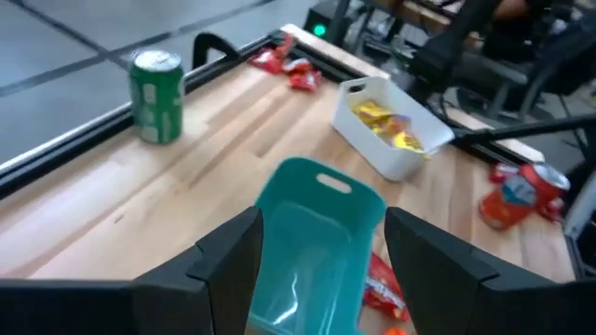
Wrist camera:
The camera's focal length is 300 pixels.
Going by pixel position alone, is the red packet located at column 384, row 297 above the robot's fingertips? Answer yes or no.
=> no
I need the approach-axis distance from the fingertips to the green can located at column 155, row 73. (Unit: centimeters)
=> about 28 cm
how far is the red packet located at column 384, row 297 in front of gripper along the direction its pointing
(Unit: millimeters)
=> about 190 mm
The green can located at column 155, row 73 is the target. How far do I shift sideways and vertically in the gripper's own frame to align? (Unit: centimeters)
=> left 18 cm / up 4 cm
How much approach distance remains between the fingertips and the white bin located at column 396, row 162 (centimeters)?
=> about 37 cm
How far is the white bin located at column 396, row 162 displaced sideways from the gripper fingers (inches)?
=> right 6 in
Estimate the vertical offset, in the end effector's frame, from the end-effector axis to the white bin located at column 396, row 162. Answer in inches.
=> down 4 in
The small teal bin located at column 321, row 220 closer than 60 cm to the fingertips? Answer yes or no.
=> yes
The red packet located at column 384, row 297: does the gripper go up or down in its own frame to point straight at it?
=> down
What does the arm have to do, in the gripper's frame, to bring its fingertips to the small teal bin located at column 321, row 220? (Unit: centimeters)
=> right 2 cm / down 16 cm / forward 28 cm
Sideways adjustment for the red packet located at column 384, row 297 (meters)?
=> right 0.09 m
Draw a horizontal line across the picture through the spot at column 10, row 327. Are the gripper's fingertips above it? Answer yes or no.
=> yes
